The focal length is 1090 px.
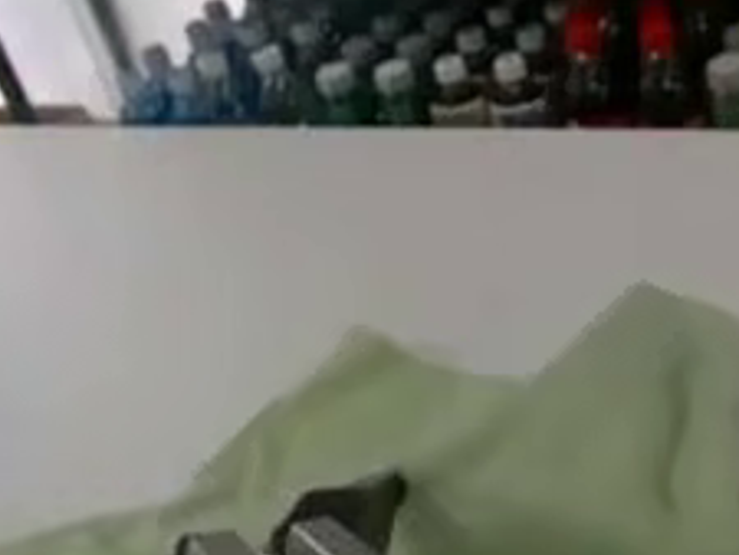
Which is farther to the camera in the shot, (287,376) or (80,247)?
(80,247)

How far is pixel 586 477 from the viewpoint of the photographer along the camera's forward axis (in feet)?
0.844

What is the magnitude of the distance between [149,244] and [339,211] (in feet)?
0.258

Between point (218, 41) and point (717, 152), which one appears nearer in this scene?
point (717, 152)

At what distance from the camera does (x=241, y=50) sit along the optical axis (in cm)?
140.9

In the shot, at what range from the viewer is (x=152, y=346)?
0.386 metres

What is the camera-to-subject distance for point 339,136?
18.96 inches

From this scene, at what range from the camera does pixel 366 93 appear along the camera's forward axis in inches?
47.11

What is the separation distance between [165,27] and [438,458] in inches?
80.93

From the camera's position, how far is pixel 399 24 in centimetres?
125.0

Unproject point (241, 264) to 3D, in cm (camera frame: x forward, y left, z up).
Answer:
(41.3, 4.4, 0.5)

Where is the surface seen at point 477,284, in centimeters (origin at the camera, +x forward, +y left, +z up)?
(35.5, -3.6, -0.2)

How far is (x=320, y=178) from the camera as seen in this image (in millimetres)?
453

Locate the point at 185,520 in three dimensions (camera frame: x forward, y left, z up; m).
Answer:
(0.303, 0.046, -0.064)

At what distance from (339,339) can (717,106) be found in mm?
682

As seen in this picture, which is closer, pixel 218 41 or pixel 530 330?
pixel 530 330

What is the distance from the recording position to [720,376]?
27.1cm

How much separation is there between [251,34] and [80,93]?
1.295 metres

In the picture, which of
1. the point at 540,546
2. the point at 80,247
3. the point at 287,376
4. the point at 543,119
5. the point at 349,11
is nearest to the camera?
the point at 540,546

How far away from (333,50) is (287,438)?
0.985 m

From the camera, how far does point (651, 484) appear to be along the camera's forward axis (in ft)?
0.817

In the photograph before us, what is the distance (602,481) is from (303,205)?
0.701 ft

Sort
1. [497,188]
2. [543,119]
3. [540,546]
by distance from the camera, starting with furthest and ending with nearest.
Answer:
1. [543,119]
2. [497,188]
3. [540,546]
